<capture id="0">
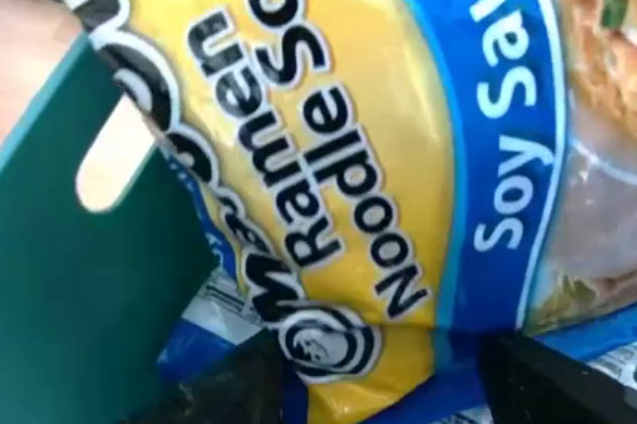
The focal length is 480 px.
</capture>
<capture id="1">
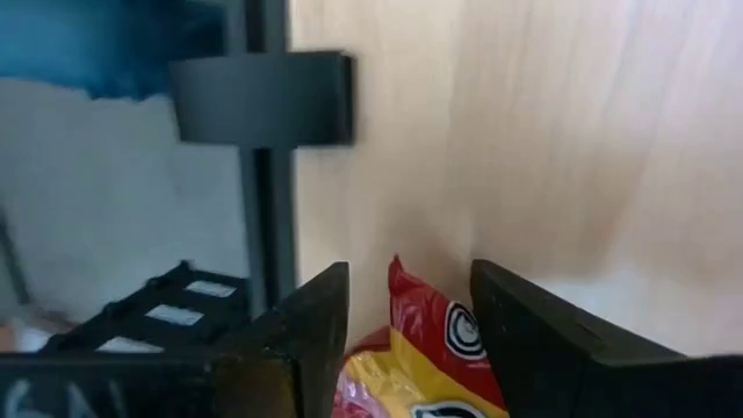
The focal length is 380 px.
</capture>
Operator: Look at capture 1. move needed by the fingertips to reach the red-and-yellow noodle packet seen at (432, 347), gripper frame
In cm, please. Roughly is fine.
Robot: Right 0 cm / down 1 cm / back 2 cm.
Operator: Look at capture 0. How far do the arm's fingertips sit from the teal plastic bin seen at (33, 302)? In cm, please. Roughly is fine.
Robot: 7 cm.
